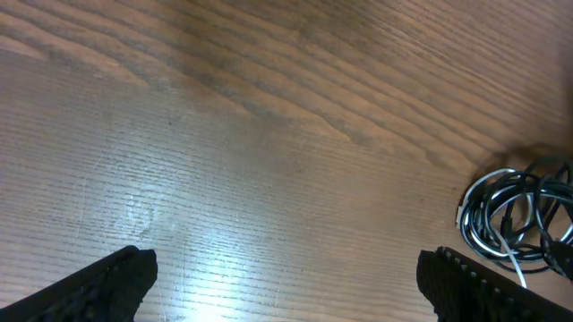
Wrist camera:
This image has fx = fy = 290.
Q1. Tell me if pixel (44, 278) is beyond 10 cm from the camera.
A1. yep

Q2. How far does the camera sit from pixel (61, 305)? (Unit: centimeters)
A2. 6.2

Q3. Please report the distance between the lens and pixel (243, 150). (Unit: centimeters)
A3. 22.8

Q4. Give me the depth of pixel (170, 199). (Unit: centimeters)
A4. 22.3

